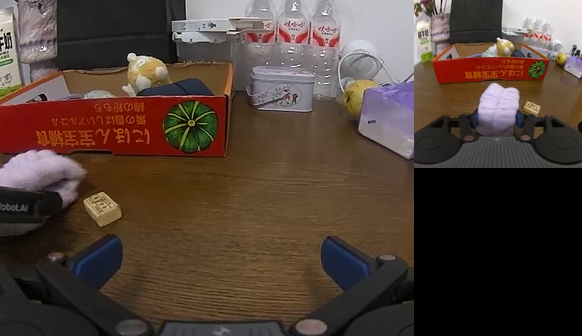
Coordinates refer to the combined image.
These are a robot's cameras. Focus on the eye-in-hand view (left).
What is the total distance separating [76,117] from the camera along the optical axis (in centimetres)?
32.3

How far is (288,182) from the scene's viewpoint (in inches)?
11.34

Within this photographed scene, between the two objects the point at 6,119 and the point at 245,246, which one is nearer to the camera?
the point at 245,246

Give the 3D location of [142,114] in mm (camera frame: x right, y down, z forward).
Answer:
(-69, -56, 316)

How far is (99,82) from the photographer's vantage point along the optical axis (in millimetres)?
528

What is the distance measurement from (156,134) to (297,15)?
37.6cm

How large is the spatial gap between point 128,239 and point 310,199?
15.8 cm

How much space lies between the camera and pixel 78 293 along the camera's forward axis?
68 mm

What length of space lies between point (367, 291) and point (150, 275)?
0.15m

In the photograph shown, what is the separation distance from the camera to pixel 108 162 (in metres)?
0.33

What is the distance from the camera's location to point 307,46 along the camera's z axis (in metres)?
0.51

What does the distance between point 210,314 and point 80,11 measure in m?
0.57

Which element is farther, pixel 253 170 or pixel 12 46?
pixel 12 46

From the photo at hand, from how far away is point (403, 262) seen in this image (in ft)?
0.25

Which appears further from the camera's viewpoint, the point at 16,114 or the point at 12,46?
the point at 12,46

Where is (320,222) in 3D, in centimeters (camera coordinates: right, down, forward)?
(9.0, 4.4, 23.1)

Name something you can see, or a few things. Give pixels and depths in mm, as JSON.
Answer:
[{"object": "black paper shopping bag", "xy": [119, 1], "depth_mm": 480}, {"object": "milk carton", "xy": [2, 54], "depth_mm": 528}, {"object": "round wooden table", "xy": [263, 198], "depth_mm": 264}, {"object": "vase", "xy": [37, 34], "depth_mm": 524}, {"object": "pear", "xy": [354, 96], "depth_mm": 414}]

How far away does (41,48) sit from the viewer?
0.54 m
